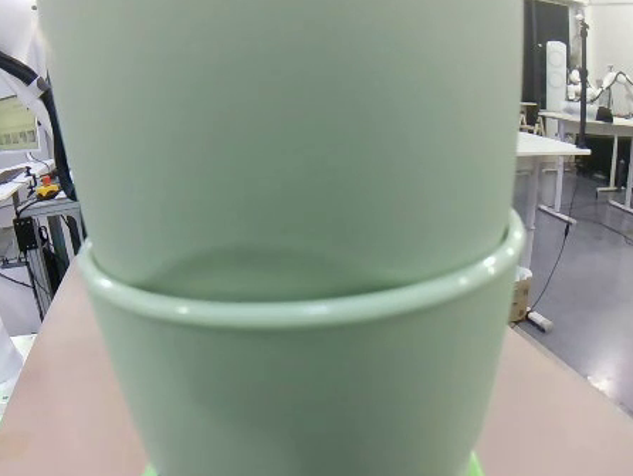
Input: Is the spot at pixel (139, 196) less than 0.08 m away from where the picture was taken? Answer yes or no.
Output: yes
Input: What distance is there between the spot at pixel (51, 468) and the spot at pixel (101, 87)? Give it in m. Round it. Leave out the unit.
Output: 0.44
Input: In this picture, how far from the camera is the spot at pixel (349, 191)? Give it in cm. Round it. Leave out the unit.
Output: 6
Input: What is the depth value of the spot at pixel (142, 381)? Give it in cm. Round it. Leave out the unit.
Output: 8
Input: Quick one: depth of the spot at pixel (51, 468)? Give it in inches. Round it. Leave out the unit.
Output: 15
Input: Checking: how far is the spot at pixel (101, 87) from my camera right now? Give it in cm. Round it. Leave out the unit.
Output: 6
